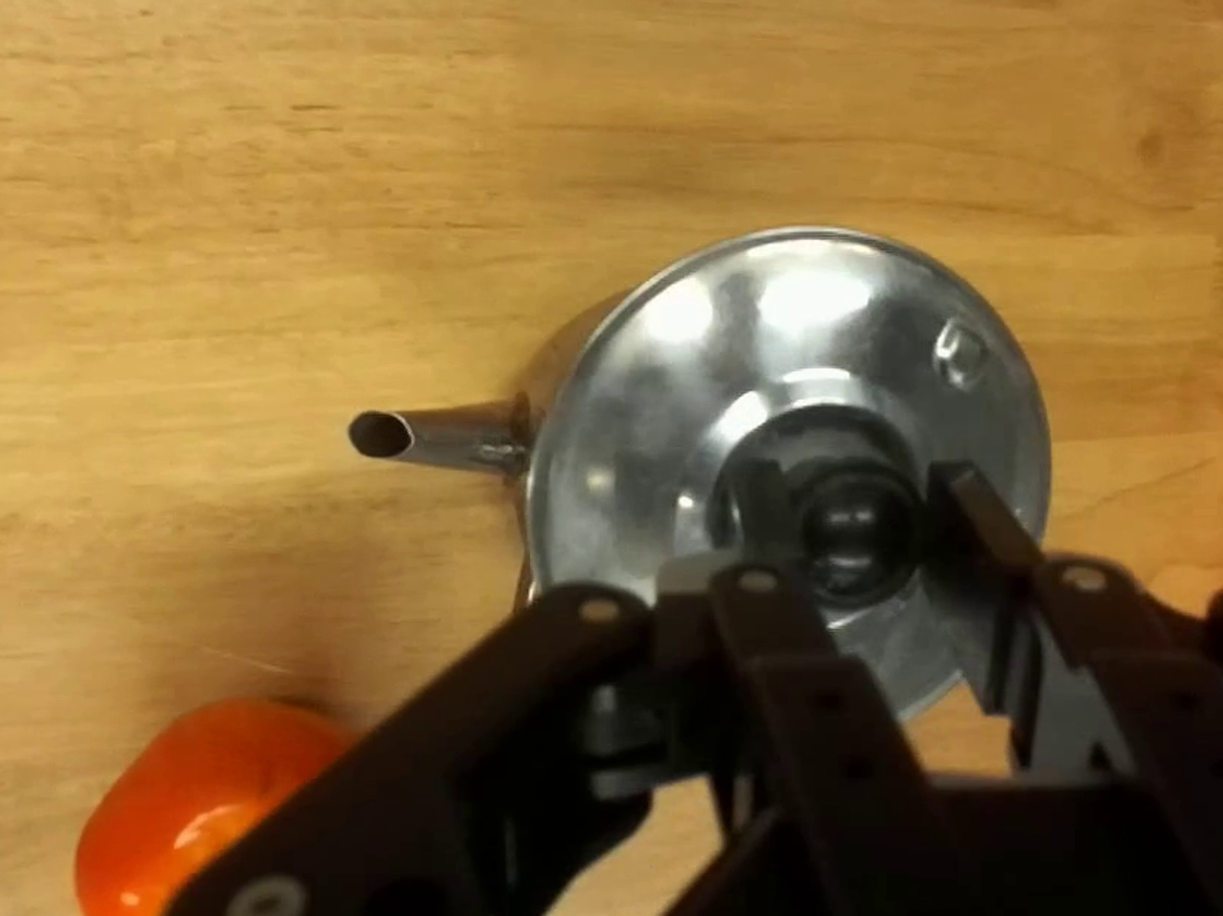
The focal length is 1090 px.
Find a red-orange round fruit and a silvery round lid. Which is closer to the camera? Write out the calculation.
Red-orange round fruit: at (240, 749), depth ≈ 28.7 cm
Silvery round lid: at (807, 327), depth ≈ 18.4 cm
Compare the depths: 18.4 < 28.7
Closer to the camera: silvery round lid
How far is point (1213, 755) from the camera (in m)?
0.090
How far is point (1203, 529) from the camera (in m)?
0.435
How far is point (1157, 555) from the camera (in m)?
0.432
